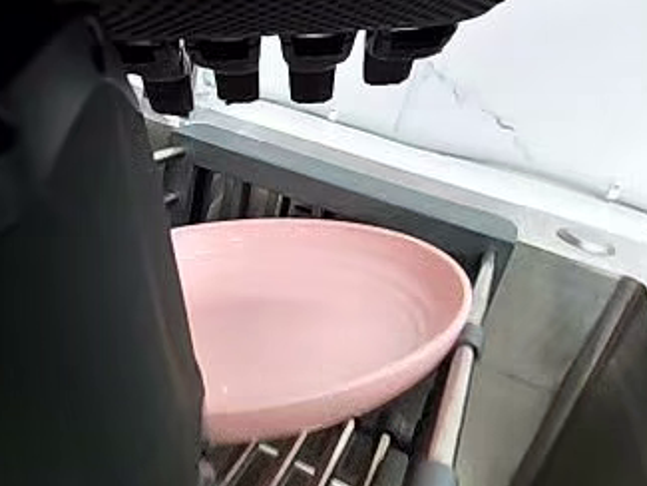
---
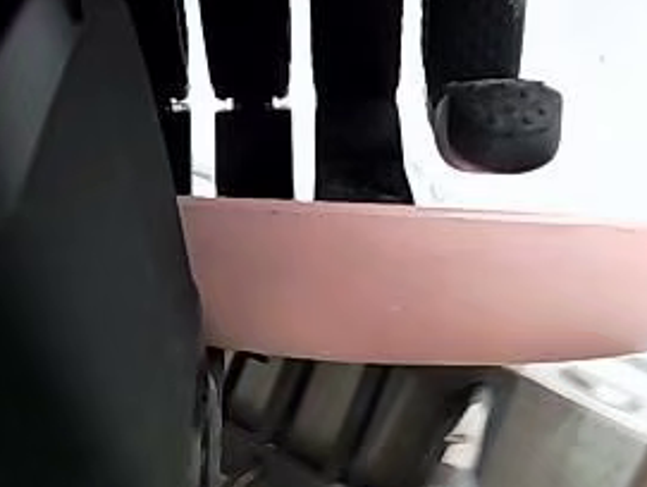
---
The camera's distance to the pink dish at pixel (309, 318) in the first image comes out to 272 mm.
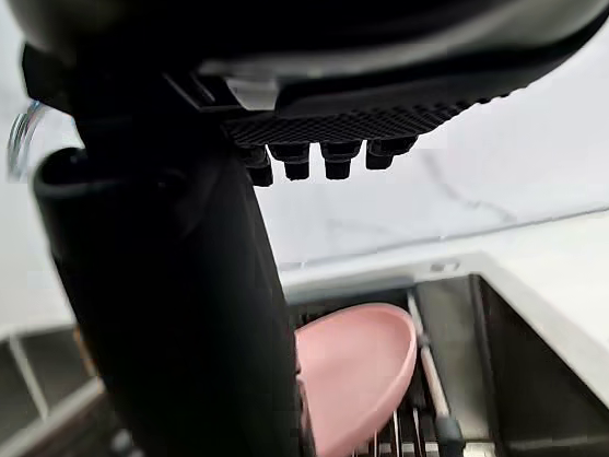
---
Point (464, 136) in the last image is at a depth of 452 mm.
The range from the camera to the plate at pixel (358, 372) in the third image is 246 mm.
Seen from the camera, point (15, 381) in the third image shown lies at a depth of 534 mm.
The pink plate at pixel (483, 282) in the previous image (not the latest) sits 90 mm from the camera.
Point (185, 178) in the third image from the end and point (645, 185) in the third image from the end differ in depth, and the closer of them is point (185, 178) in the third image from the end.
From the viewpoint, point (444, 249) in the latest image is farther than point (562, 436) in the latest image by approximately 287 mm.
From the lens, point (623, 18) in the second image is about 392 mm away.
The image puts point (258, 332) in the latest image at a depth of 62 mm.
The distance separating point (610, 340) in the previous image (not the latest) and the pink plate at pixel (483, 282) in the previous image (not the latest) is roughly 21 mm.
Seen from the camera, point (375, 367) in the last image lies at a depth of 235 mm.
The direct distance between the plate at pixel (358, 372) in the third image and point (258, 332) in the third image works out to 210 mm.
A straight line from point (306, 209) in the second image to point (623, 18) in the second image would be 368 mm long.
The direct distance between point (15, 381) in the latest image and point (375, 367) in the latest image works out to 618 mm.
